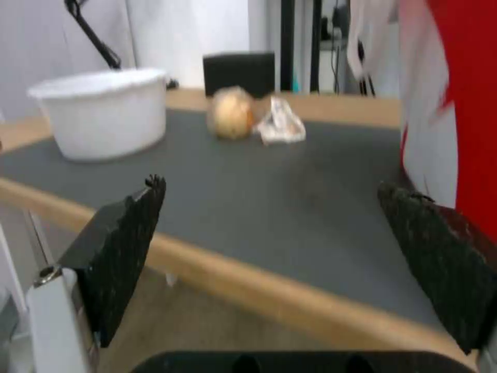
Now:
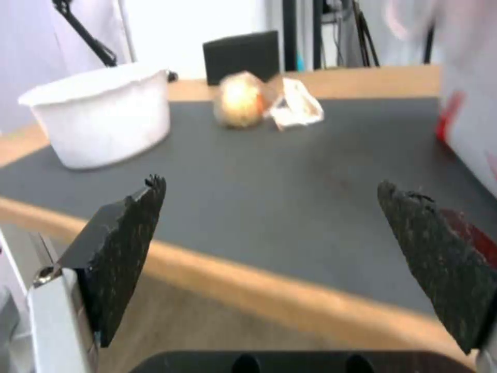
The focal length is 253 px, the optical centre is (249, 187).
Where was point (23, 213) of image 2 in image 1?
[24, 195]
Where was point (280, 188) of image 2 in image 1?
[257, 195]
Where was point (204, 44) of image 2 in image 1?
[204, 57]
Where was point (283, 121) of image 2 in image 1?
[268, 137]
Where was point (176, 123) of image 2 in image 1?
[171, 128]
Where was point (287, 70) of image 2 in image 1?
[282, 89]
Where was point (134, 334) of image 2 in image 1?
[119, 332]
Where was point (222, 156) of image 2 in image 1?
[210, 162]
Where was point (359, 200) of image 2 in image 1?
[324, 211]
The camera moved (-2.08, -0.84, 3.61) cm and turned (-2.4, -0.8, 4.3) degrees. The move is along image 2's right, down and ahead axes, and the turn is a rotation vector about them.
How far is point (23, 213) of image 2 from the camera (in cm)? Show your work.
Same point in image 1: (24, 195)
Lens distortion: small, but non-square pixels can throw off triangulation
Estimated depth ≈ 34.6 cm
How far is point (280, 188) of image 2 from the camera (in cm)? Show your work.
Same point in image 1: (257, 195)
Lens distortion: small
Corrected for the turn = (257, 195) rotated by (2.4, 0.8, -4.3) degrees = (261, 184)
Disparity in x = 261 - 280 = -19 px
Pixels from centre = 261 - 249 = 12 px
Depth = (focal length * move right - pixels from centre * move ahead) / disparity = (253 * (-2.08) - 12 * 3.61) / (-19) = (-526.24 - 43.32) / (-19) = -569.56 / (-19) = 30.0 cm
